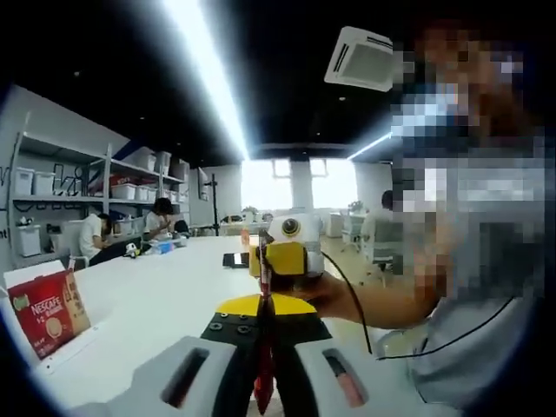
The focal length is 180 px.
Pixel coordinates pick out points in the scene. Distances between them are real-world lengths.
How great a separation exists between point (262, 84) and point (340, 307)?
101.19 inches

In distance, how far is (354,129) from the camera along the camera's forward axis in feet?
11.03

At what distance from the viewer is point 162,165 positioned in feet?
10.35

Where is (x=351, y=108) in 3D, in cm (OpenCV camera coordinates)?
(132.1, -169.8, 249.0)

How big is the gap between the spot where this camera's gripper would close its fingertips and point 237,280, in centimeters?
63.5

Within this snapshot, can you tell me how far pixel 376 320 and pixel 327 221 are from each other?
5046 mm

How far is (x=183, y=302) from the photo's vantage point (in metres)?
0.48

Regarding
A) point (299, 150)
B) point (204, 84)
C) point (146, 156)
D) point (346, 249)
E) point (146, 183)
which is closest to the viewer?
point (204, 84)

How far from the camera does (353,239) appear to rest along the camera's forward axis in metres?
3.62

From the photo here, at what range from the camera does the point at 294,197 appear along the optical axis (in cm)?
513.2

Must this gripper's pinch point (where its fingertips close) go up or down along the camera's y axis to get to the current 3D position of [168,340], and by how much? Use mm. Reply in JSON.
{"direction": "down", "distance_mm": 244}

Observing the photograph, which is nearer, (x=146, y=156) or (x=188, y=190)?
(x=146, y=156)

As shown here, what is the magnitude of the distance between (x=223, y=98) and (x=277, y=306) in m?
2.61

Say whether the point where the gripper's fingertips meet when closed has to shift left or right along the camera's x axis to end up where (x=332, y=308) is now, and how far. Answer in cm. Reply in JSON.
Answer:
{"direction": "right", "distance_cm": 9.1}

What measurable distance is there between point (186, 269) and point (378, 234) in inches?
73.88

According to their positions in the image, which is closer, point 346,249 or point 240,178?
point 346,249

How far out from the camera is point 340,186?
5.11 metres

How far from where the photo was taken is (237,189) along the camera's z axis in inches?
200.72

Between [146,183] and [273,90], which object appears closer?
[273,90]

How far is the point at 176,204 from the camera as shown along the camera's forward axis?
13.003ft

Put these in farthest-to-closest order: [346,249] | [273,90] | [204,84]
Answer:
1. [346,249]
2. [273,90]
3. [204,84]

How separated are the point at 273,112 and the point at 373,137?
2.55m

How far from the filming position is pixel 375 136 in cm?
357.8

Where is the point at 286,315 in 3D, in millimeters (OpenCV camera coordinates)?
(7, 52, 79)

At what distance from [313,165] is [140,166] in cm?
443.2

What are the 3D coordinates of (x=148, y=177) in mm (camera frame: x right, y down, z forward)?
(-2430, -651, 3001)

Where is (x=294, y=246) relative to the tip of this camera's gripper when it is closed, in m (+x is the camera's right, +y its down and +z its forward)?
(0.021, -0.021, 0.023)
